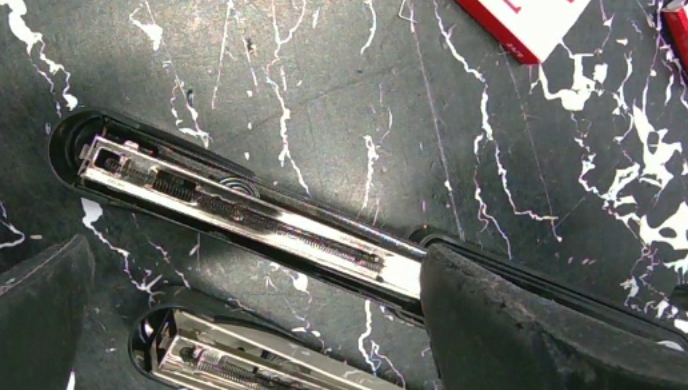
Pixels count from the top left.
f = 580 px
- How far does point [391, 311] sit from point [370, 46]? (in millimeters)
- about 104 millimeters
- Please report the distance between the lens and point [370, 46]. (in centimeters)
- about 21.2 centimeters
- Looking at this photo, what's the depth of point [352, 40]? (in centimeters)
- about 20.9 centimeters
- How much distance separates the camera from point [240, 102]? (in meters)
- about 0.199 meters
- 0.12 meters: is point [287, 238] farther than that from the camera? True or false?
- true
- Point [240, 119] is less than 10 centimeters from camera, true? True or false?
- false
